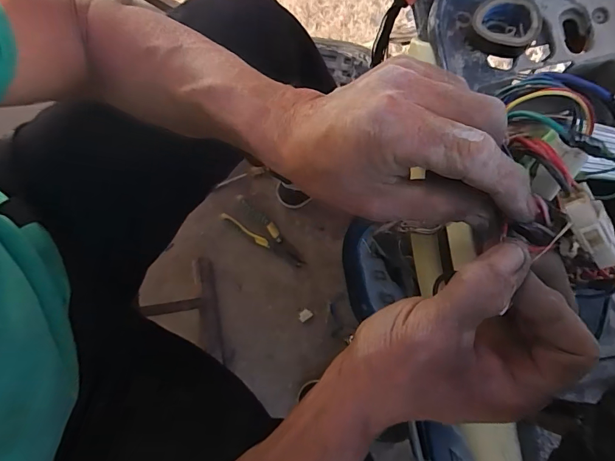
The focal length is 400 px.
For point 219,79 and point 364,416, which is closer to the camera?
point 364,416

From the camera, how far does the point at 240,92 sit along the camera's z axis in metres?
0.26

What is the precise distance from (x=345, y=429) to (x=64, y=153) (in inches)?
18.22

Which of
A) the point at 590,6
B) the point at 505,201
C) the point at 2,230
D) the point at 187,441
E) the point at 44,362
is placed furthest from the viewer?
the point at 187,441

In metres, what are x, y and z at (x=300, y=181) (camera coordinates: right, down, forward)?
(-0.003, -0.029, 0.231)

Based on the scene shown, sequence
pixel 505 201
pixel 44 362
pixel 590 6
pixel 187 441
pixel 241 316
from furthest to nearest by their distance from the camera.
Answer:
pixel 241 316, pixel 187 441, pixel 44 362, pixel 590 6, pixel 505 201

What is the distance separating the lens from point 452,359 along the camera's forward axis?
0.579ft

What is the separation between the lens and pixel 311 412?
0.24 meters

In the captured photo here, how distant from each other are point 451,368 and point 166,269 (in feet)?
2.64

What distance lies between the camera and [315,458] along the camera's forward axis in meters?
0.22

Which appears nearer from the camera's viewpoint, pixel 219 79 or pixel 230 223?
pixel 219 79

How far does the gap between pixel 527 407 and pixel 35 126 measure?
54.3cm

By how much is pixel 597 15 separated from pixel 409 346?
28.7 centimetres

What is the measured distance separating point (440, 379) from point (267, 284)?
2.277 feet

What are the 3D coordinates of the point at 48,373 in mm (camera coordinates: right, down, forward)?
(-200, 111, 335)

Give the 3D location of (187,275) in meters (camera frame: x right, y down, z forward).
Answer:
(-0.254, 0.098, 0.893)

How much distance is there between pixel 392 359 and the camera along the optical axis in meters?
0.19

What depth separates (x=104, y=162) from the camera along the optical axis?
51.8 centimetres

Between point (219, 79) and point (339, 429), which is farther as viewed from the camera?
point (219, 79)

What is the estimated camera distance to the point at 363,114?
0.595ft

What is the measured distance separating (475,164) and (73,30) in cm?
32.0

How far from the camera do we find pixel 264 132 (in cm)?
24.6

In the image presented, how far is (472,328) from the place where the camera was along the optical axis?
0.575 ft
